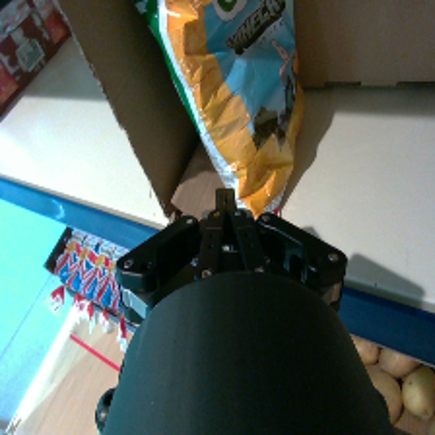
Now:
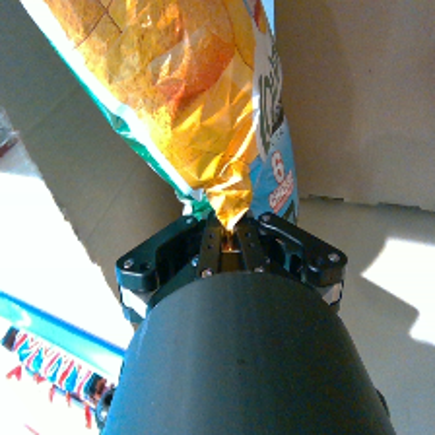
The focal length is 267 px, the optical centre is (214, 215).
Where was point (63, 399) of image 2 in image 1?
[100, 314]
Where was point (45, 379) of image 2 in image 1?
[85, 297]
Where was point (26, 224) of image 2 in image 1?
[58, 136]
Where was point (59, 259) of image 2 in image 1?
[90, 161]
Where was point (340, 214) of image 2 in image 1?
[357, 99]
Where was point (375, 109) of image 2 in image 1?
out of view
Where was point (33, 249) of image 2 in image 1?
[67, 155]
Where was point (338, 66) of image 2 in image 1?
out of view
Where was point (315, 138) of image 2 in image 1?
[332, 16]
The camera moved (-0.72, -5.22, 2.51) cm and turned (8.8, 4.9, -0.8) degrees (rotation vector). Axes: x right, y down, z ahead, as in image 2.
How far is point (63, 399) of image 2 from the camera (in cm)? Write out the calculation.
Match in image 1: (100, 314)
Lens distortion: too large to triangulate
Depth by eye: about 107.8 cm
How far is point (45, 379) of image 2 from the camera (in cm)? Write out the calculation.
Match in image 1: (85, 297)
Lens distortion: too large to triangulate
Depth by eye: about 109.3 cm
